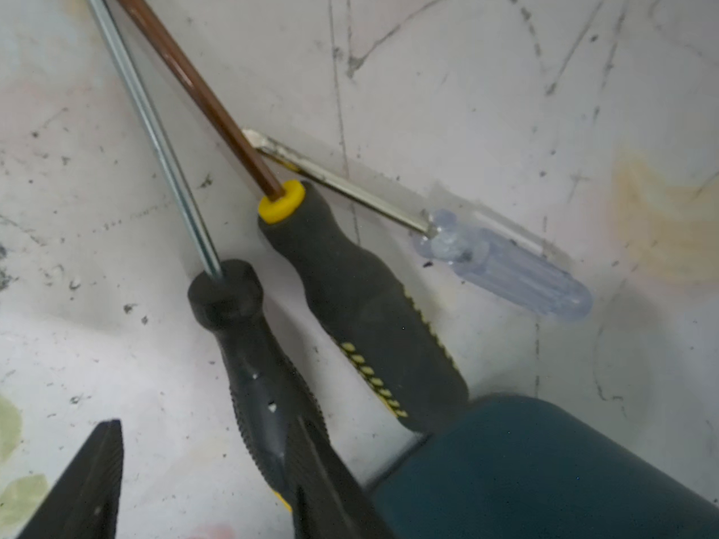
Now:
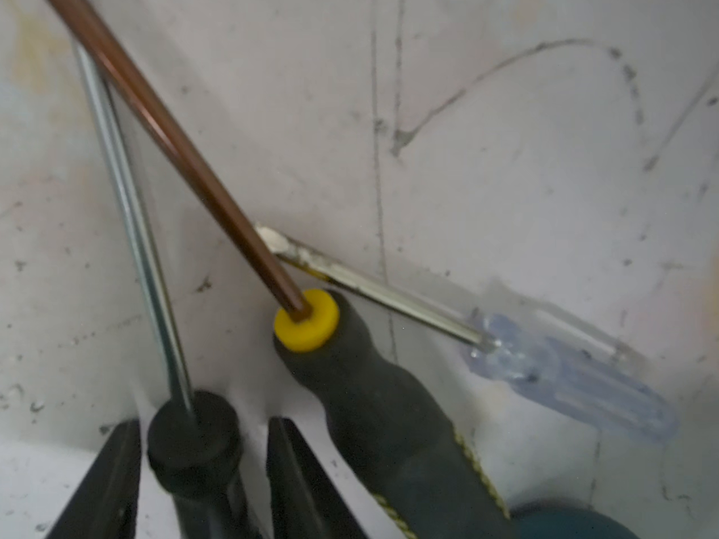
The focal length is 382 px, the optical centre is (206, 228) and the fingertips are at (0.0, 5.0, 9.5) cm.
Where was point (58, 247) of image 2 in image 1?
[94, 146]
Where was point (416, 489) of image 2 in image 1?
[375, 331]
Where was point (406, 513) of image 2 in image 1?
[370, 356]
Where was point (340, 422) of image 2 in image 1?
[313, 284]
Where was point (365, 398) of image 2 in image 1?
[328, 255]
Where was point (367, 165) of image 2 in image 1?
[329, 85]
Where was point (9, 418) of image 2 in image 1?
[52, 294]
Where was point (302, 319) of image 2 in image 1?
[278, 197]
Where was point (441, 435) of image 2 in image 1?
[392, 287]
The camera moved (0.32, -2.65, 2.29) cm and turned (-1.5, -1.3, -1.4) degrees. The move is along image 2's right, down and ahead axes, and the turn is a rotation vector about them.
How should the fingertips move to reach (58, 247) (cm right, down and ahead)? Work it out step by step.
Same point in image 1: (94, 146)
Lens distortion: small
Without the rotation = (94, 146) rotated by (1.5, 1.3, 1.4) degrees = (105, 133)
Parallax in y = 133 - 247 = -114 px
Pixels from centre = 133 - 228 = -95 px
Depth = (focal length * move down - pixels from centre * move ahead) / parallax = (382 * (-2.65) - (-95) * 2.29) / (-114) = (-1012.3 - (-217.55)) / (-114) = -794.75 / (-114) = 7.0 cm
Right of the camera = (x - centre x) * depth / focal length = (58 - 206) * 7.0 / 382 = -2.7 cm
Down from the camera = (y - centre y) * depth / focal length = (247 - 228) * 7.0 / 382 = 0.3 cm
From the fingertips = (right, down, depth) - fingertips = (-2.7, 0.3, 7.0) - (0.0, 5.0, 9.5) = (-2.7, -4.7, -2.5) cm
Between the fingers? no
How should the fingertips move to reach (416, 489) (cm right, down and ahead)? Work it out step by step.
Same point in image 1: (375, 331)
Lens distortion: small
Without the rotation = (375, 331) rotated by (1.5, 1.3, 1.4) degrees = (382, 326)
Parallax in y = 326 - 489 = -163 px
Pixels from centre = 326 - 228 = 98 px
Depth = (focal length * move down - pixels from centre * move ahead) / parallax = (382 * (-2.65) - 98 * 2.29) / (-163) = (-1012.3 - 224.42) / (-163) = -1236.72 / (-163) = 7.6 cm
Right of the camera: about 4.2 cm
Down from the camera: about 4.8 cm
From the fingertips = (right, down, depth) - fingertips = (4.2, 4.8, 7.6) - (0.0, 5.0, 9.5) = (4.2, -0.2, -1.9) cm
Between the fingers? maybe
